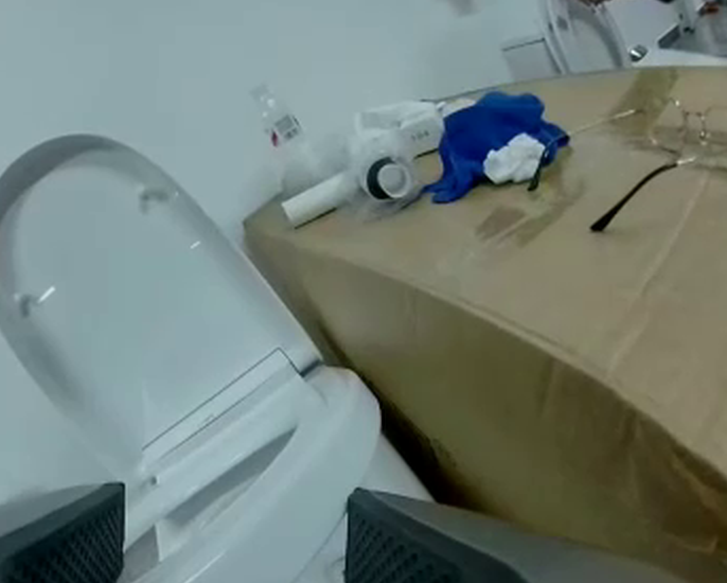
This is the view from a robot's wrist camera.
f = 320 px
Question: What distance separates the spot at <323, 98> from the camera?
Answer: 712 mm

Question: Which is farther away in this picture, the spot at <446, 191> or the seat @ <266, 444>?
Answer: The seat @ <266, 444>

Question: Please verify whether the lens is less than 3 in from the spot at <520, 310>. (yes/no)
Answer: No

